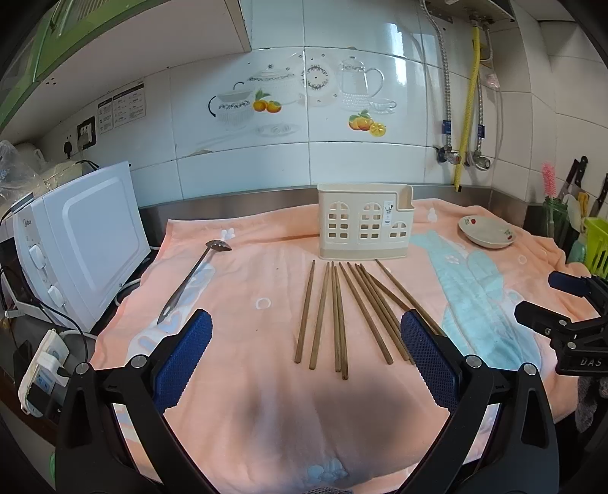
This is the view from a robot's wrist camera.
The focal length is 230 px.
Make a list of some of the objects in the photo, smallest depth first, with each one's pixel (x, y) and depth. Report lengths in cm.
pink towel: [252, 415]; 19.2 cm
wooden chopstick: [394, 325]; 29.4 cm
beige plastic basket: [366, 221]; 42.6 cm
metal ladle: [217, 245]; 48.2 cm
yellow gas hose: [465, 134]; 50.2 cm
white plate: [487, 232]; 52.0 cm

